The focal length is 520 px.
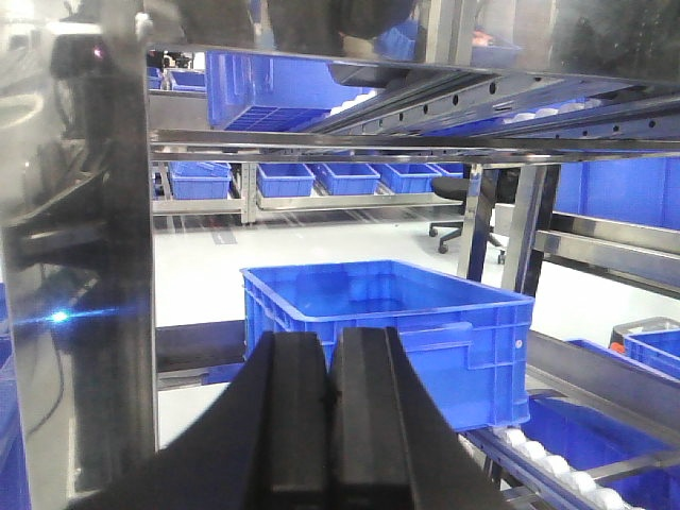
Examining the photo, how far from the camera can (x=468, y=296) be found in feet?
2.696

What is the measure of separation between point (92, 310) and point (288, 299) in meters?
0.823

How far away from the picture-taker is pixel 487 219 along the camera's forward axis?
104.2 cm

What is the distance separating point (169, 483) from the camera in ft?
0.223

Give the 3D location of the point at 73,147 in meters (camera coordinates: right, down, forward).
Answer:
(-0.067, -0.021, 0.136)

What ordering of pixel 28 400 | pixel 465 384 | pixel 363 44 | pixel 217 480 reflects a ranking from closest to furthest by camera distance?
1. pixel 217 480
2. pixel 28 400
3. pixel 363 44
4. pixel 465 384

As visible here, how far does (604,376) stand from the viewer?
84.6 centimetres

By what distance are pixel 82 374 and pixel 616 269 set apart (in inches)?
36.58

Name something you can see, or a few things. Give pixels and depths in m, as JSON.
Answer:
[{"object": "blue crate", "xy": [425, 340], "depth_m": 0.631}]

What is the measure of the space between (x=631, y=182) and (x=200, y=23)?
39.51 inches

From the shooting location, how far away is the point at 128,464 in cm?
17.4

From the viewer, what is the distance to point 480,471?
7.4 centimetres

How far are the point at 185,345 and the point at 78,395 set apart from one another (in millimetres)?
918

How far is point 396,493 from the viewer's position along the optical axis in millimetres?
71

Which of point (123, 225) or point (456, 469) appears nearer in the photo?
point (456, 469)

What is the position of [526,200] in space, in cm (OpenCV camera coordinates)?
(37.6, -5.7, 103.1)

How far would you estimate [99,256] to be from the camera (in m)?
0.147

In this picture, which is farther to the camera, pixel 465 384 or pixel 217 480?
pixel 465 384
